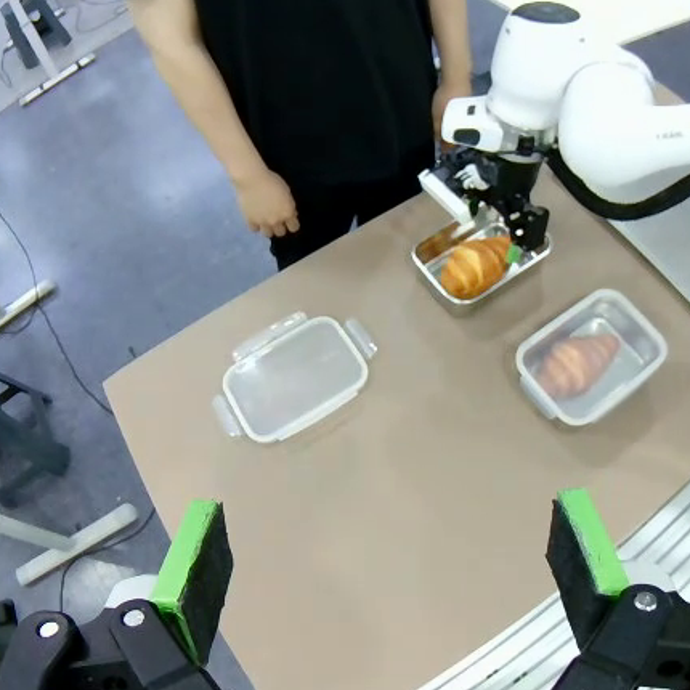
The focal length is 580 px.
The croissant located at (x=477, y=263) lies at roughly 802 millimetres from the camera.
In camera coordinates, the container located at (x=605, y=312) has a depth of 779 millimetres.
The width across the croissant located at (x=477, y=263) works out to 98 millimetres.
